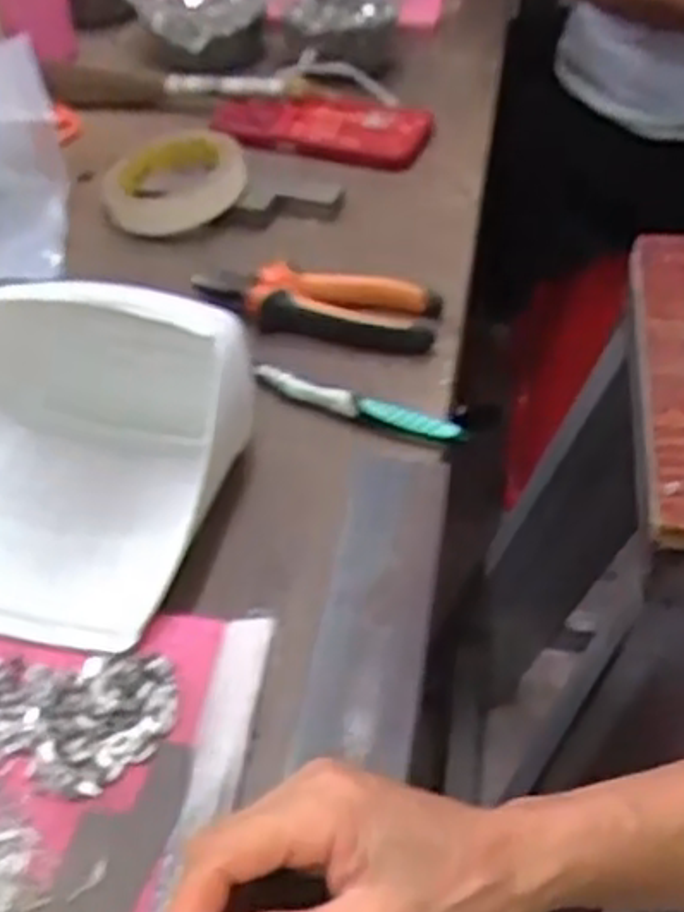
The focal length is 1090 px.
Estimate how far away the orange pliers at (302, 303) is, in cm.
66.4
